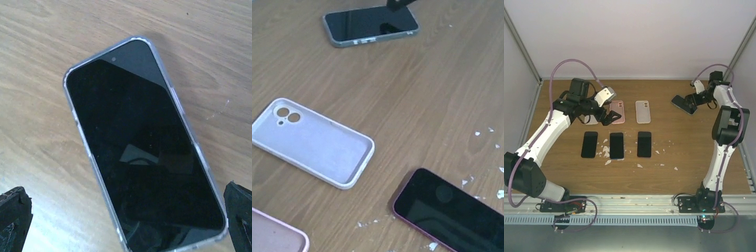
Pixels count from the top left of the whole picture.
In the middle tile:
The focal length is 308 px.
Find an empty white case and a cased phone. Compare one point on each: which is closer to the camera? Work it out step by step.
Empty white case: pixel (310, 142), depth ≈ 38.9 cm
Cased phone: pixel (369, 24), depth ≈ 49.5 cm
Compare the depths: 38.9 < 49.5
Closer to the camera: empty white case
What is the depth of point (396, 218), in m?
0.355
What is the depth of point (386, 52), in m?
0.484
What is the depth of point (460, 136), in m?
0.419
